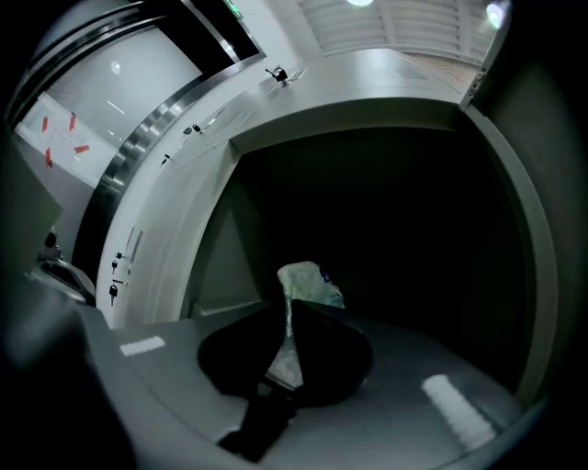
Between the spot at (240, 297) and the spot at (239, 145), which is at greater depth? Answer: The spot at (240, 297)
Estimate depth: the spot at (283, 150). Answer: Approx. 14.9cm
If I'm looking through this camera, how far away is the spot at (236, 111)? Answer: Approx. 22.5cm
